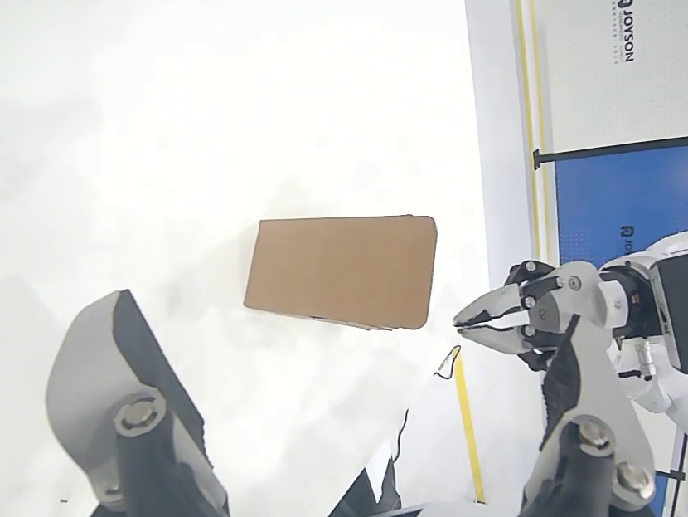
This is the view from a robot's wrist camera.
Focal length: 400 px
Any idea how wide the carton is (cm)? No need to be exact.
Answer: around 8 centimetres
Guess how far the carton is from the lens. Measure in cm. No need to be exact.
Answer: around 30 centimetres
